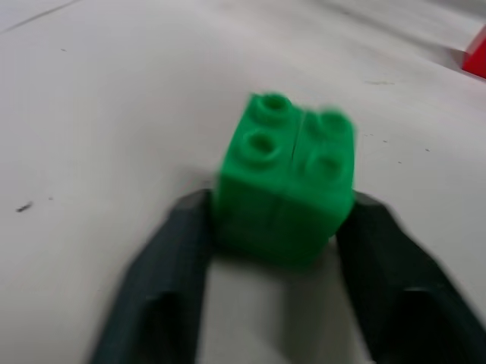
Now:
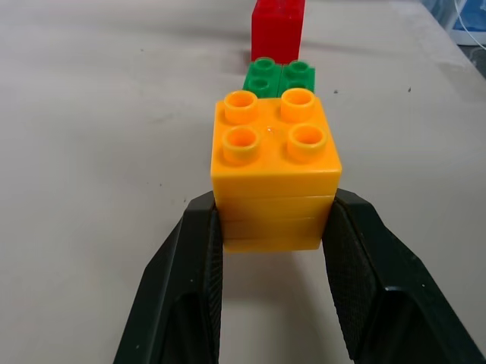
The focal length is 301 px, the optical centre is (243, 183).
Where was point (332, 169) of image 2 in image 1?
moved
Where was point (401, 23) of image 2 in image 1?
out of view
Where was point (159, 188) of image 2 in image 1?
hidden
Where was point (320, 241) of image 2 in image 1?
on the gripper
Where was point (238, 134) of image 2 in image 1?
moved
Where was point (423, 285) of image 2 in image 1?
on the gripper
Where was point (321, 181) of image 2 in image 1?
moved
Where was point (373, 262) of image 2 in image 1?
on the gripper
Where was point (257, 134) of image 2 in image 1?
moved
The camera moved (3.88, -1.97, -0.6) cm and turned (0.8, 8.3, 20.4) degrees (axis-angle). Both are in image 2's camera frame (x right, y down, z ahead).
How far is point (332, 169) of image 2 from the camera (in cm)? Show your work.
In image 1: it moved, so can't triangulate
Depth ≈ 7.3 cm
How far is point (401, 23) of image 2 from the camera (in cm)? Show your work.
In image 1: out of view, so can't triangulate
Depth ≈ 25.2 cm
